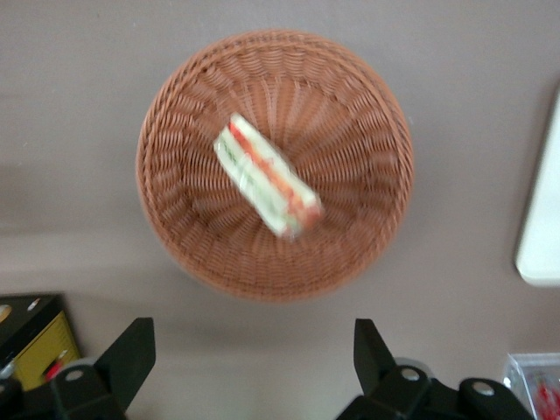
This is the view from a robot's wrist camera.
(1) Which sits further from the lens, the spot at pixel (x=120, y=178) or the spot at pixel (x=528, y=379)?
Solution: the spot at pixel (x=528, y=379)
(2) Does the spot at pixel (x=402, y=281) appear closer to the camera than the spot at pixel (x=365, y=164) in this picture?
Solution: no
(3) By what amount is the spot at pixel (x=96, y=325) deeper than the spot at pixel (x=484, y=206) (m)?
Solution: 0.069 meters
(4) quick q: the spot at pixel (x=226, y=66) under 0.21 meters from the cam?
Solution: no
